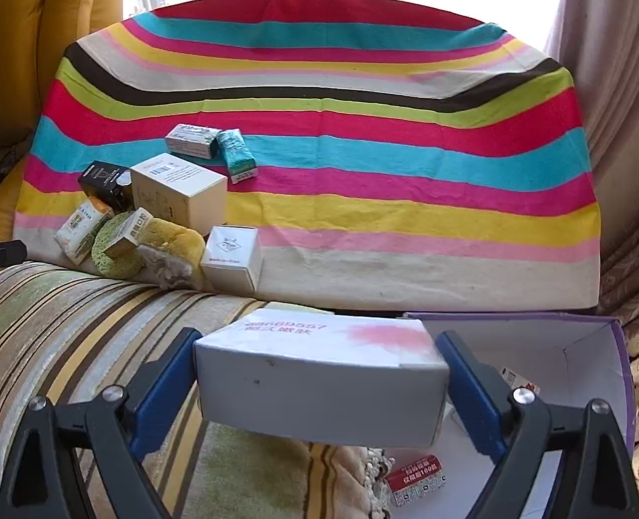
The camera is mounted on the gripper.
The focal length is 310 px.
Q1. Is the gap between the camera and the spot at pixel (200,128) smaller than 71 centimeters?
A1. yes

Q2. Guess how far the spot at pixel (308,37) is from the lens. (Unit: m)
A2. 0.517 meters

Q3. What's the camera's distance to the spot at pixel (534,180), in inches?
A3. 13.1 inches

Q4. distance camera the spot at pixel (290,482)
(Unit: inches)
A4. 4.4 inches

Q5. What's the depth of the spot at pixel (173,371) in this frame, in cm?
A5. 8.5 centimeters

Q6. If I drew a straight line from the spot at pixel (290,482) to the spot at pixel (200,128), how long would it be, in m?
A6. 0.379 meters

